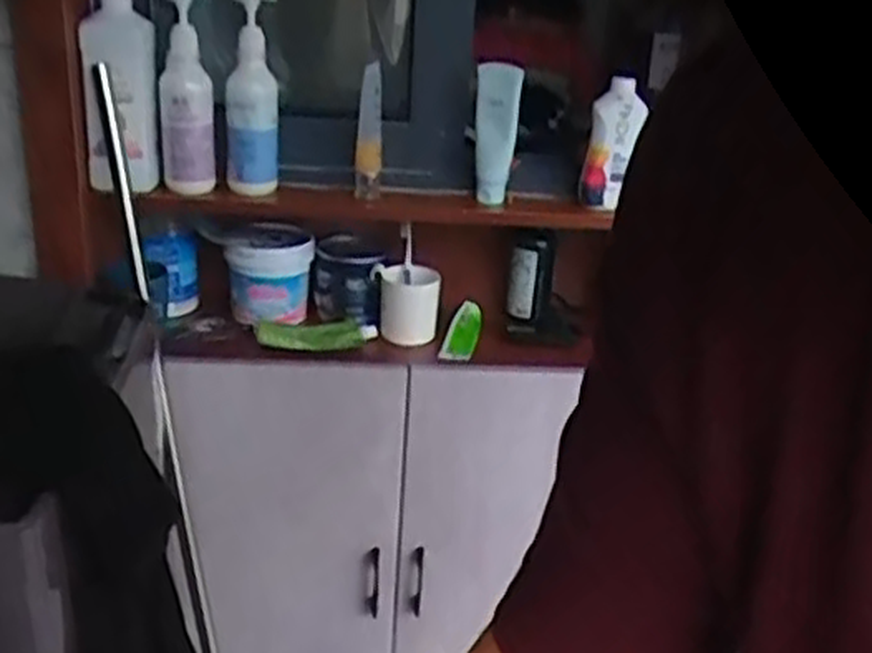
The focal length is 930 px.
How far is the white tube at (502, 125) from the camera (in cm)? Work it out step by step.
Edge pixels: (500, 61), (495, 207)
Real size ≈ 19.0 cm
Size in the image = √((500 - 495)² + (207 - 61)²) = 146 px
Distance from the camera = focal length · real size / size in the image = 930 · 19.0 / 146 = 121.0 cm
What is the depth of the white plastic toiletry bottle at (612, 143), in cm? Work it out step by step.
Edge pixels: (632, 77), (586, 206)
Real size ≈ 17.6 cm
Size in the image = √((632 - 586)² + (206 - 77)²) = 137 px
Distance from the camera = focal length · real size / size in the image = 930 · 17.6 / 137 = 119.5 cm
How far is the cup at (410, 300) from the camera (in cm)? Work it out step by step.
Edge pixels: (413, 265), (413, 347)
Real size ≈ 11.9 cm
Size in the image = 347 - 265 = 82 px
Distance from the camera = focal length · real size / size in the image = 930 · 11.9 / 82 = 135.0 cm
